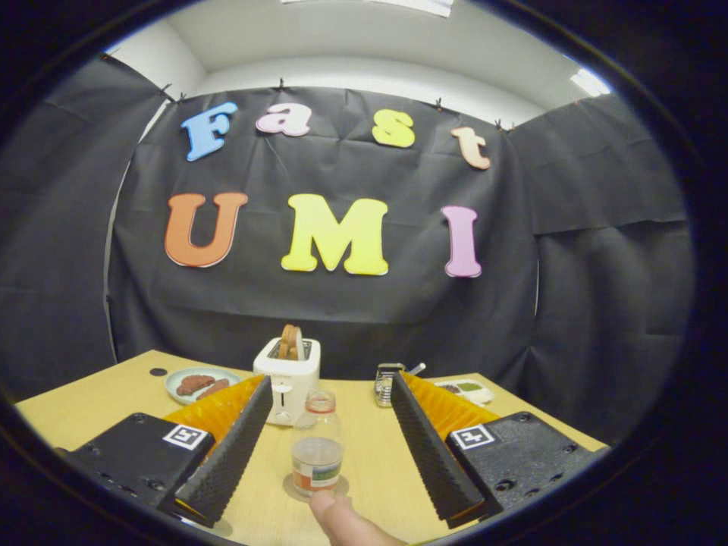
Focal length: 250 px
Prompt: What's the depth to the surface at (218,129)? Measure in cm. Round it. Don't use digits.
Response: Seventy-five centimetres.

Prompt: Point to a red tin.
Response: Not in this picture.

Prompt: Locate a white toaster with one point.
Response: (288,379)

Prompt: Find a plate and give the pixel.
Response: (172,385)

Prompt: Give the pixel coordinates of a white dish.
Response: (469,390)

